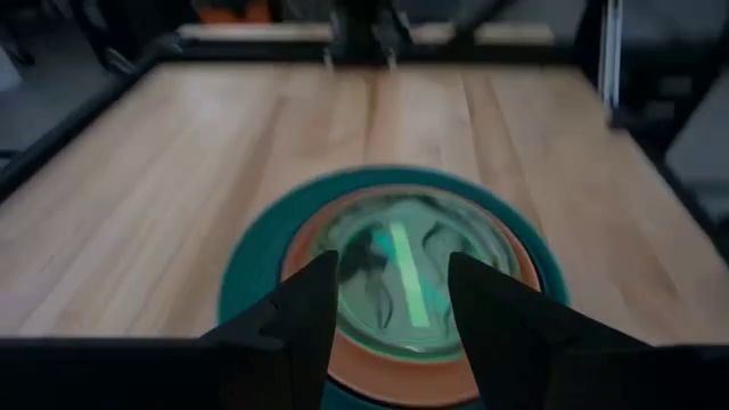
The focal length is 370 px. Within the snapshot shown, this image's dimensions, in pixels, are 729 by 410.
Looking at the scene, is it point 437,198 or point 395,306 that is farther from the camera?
point 437,198

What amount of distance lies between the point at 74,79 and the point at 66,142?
2.939m

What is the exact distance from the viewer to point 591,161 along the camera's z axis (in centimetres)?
43.9

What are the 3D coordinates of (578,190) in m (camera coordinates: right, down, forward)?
(0.231, -0.020, 0.401)

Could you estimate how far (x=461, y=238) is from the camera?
30.7 cm

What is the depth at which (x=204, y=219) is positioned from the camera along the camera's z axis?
0.384 m

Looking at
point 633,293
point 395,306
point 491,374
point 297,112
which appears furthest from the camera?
point 297,112

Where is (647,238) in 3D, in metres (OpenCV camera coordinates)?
(0.270, 0.029, 0.351)

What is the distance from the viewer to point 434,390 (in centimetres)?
21.9

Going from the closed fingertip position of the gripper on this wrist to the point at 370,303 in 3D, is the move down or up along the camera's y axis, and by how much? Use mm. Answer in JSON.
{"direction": "down", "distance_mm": 50}

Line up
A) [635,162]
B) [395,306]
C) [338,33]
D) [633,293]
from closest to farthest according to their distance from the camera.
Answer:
[395,306] → [633,293] → [635,162] → [338,33]

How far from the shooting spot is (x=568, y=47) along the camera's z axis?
0.615 metres

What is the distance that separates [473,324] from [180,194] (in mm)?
404

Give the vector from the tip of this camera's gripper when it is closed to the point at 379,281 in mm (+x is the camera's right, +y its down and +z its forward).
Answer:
(0, 37, 177)

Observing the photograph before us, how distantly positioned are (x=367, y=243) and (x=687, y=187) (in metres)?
0.369

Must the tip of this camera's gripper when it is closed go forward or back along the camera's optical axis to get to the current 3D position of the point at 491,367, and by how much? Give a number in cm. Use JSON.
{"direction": "back", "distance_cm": 2.9}

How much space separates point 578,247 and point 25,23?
471.8 centimetres

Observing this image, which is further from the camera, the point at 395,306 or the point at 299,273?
the point at 395,306

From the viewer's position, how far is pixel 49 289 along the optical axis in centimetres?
32.4

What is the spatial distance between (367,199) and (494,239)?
0.114 metres

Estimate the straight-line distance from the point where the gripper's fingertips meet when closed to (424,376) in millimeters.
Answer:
144

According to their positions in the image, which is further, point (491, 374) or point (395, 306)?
point (395, 306)

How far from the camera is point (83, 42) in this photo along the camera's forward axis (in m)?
3.200

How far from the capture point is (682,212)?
1.232 ft

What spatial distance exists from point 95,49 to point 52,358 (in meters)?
3.550

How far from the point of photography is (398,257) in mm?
300

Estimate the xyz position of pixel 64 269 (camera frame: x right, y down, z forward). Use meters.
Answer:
(-0.281, 0.056, 0.339)
